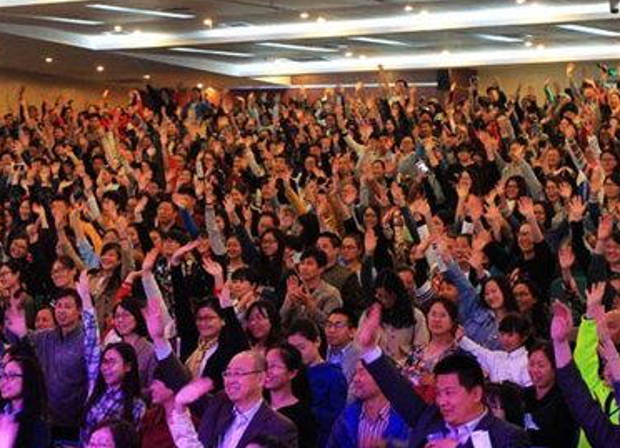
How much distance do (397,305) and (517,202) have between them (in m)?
2.86

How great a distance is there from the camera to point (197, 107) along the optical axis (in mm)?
18234

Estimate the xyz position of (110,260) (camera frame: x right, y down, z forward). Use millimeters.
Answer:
(-1131, 208, 7984)

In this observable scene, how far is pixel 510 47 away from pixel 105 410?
54.5 ft

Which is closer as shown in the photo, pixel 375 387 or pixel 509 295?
pixel 375 387

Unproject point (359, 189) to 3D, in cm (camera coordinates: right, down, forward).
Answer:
(37, -27, 1081)

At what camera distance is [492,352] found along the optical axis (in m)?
6.23

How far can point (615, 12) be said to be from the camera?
1700 centimetres

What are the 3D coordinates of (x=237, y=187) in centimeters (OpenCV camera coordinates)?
(-57, -29, 1110)

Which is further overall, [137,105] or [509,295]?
[137,105]

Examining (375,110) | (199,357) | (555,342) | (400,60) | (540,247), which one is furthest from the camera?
(400,60)

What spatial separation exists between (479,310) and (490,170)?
441 centimetres

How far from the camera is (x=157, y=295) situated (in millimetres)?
6821

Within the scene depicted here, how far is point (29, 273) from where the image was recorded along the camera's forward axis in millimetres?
8882

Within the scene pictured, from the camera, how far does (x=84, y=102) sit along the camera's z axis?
24689 millimetres

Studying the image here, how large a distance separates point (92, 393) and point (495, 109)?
370 inches

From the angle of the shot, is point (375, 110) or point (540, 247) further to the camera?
point (375, 110)

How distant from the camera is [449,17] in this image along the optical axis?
18197 mm

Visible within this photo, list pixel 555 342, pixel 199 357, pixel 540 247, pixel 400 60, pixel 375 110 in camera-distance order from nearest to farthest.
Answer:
pixel 555 342
pixel 199 357
pixel 540 247
pixel 375 110
pixel 400 60

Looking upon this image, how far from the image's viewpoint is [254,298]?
7.18 meters

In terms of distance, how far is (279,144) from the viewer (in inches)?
540

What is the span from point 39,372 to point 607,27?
14607mm

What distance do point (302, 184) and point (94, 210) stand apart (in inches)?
100
